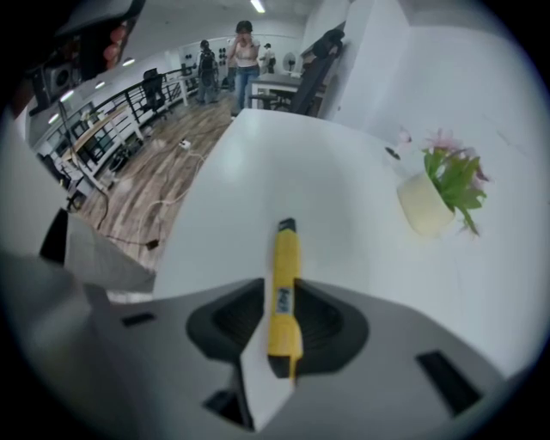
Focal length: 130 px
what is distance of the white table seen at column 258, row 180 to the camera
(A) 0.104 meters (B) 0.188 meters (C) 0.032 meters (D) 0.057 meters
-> (B) 0.188 meters
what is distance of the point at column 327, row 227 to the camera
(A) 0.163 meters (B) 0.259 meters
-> (A) 0.163 meters
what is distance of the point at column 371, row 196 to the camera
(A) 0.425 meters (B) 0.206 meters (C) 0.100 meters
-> (B) 0.206 meters
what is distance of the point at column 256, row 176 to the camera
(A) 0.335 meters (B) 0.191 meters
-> (B) 0.191 meters
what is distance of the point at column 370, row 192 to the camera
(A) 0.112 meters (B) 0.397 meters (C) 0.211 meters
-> (C) 0.211 meters
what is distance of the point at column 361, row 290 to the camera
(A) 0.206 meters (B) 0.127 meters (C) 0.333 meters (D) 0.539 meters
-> (B) 0.127 meters
